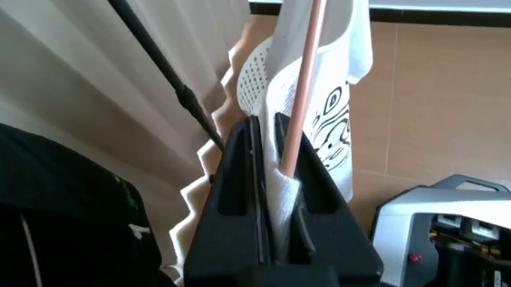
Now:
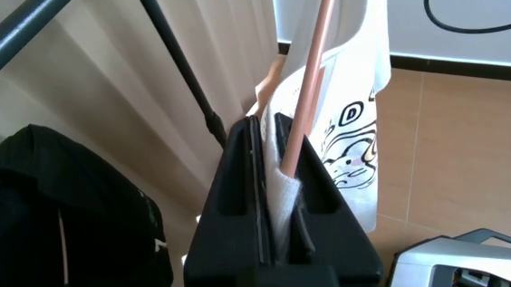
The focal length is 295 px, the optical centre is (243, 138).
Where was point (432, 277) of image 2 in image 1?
[411, 225]
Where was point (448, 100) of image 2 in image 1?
[421, 50]
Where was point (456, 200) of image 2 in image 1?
[431, 149]
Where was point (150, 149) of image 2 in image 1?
[122, 129]
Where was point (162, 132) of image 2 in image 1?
[133, 110]
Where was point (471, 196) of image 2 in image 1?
[445, 144]
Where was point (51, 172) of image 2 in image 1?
[3, 174]
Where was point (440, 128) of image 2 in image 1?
[415, 79]
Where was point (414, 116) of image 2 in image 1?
[389, 69]
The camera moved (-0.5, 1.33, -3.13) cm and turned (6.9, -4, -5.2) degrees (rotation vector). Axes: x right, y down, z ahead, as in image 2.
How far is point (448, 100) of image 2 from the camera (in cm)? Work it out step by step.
Match in image 1: (421, 50)
Lens distortion: small
Corrected for the turn = (421, 50) rotated by (-6.9, 4, 5.2) degrees = (451, 102)
Shift in x = 451 - 448 = 3 px, too small to triangulate
Depth by eye ≈ 135.4 cm
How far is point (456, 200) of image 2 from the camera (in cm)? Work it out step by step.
Match in image 1: (431, 149)
Lens distortion: small
Corrected for the turn = (431, 149) rotated by (-6.9, 4, 5.2) degrees = (461, 206)
Shift in y = 206 - 200 = 6 px, too small to triangulate
Depth by eye ≈ 113.0 cm
